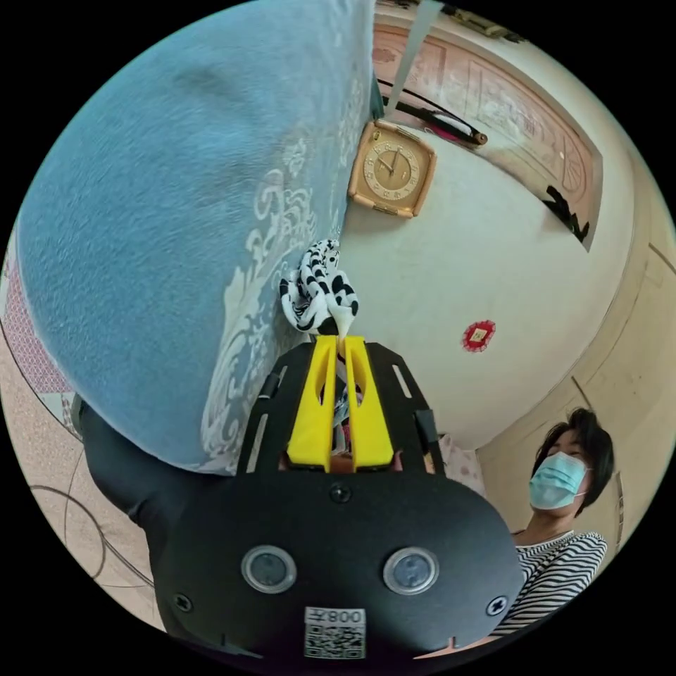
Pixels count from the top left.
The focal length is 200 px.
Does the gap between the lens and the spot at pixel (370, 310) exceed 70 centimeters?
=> Yes
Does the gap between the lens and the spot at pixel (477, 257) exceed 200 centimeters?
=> No
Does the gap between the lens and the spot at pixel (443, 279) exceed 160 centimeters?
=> No
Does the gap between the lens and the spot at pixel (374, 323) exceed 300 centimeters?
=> No
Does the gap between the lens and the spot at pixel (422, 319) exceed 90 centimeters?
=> Yes
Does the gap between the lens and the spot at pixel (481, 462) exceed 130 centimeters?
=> Yes
